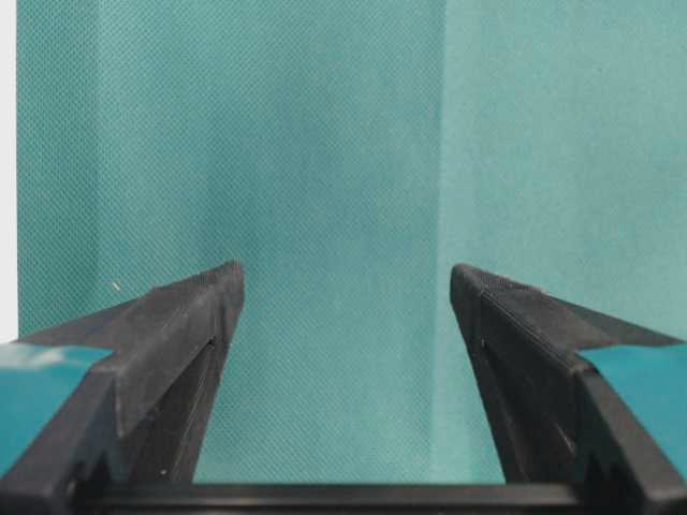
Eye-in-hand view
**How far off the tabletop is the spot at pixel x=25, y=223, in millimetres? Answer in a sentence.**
It's 0 mm up.

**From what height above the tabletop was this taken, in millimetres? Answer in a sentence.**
The camera is at 225 mm.

